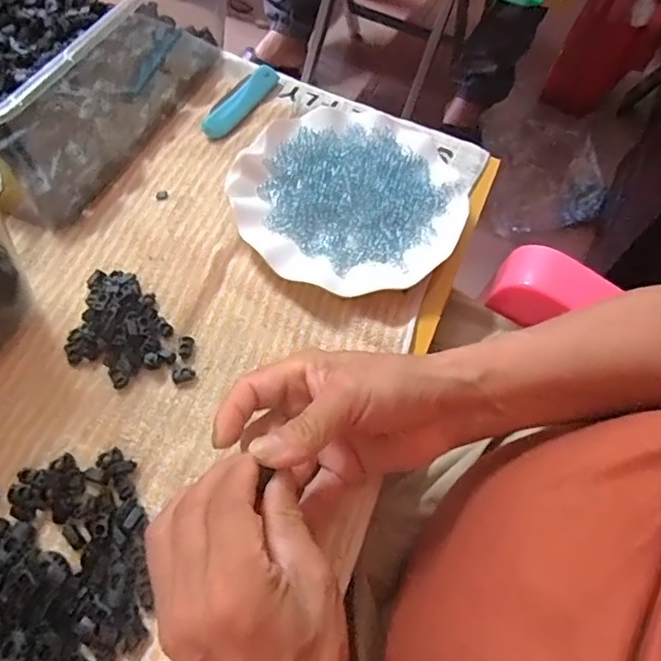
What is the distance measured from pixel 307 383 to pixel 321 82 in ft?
3.896

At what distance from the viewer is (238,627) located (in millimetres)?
244

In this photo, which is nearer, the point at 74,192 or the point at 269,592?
the point at 269,592

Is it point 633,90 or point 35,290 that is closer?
point 35,290

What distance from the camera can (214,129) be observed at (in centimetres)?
48.1

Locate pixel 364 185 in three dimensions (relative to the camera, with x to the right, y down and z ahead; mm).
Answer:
(28, -121, 454)

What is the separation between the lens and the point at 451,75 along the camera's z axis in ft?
3.812

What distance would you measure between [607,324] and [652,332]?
0.029 m

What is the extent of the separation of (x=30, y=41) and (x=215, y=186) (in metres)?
0.230

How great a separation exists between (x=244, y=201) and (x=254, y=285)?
0.220ft

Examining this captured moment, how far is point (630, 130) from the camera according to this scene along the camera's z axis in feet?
4.085

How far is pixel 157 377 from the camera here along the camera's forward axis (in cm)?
39.0

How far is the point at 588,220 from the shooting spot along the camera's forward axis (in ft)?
3.613

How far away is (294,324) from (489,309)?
0.185 m

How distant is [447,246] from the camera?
433 mm

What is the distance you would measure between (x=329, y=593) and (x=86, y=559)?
14.7 centimetres

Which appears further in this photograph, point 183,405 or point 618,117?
point 618,117

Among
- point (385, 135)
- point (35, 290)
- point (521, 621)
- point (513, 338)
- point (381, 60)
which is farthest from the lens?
point (381, 60)

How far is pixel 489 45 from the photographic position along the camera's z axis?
1.084 m

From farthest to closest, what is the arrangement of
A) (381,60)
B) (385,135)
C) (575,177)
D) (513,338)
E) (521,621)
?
(381,60)
(575,177)
(385,135)
(513,338)
(521,621)

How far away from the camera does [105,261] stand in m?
0.424

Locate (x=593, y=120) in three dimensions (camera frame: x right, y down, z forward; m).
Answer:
(0.606, -0.487, 1.259)

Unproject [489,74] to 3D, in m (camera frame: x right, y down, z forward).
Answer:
(0.334, -0.539, 1.131)
